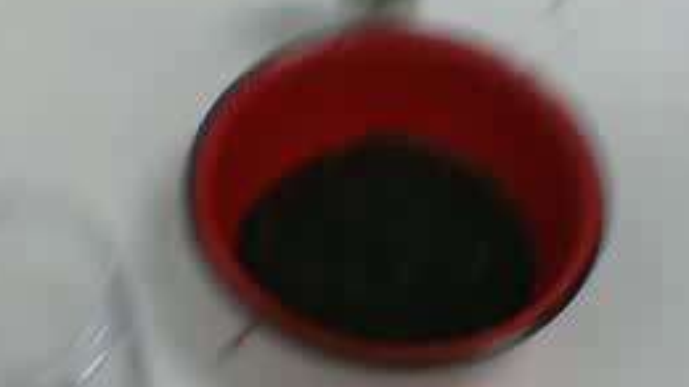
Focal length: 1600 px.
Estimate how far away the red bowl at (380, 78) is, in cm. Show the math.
Real size ≈ 15.0 cm
Edge pixels: (189, 196), (602, 196)
Size in the image = 602 - 189 = 413 px
Depth = focal length · real size / size in the image = 1600 · 15.0 / 413 = 58.1 cm
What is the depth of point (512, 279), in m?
0.600
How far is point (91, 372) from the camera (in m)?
0.429
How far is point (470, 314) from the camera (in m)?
0.588
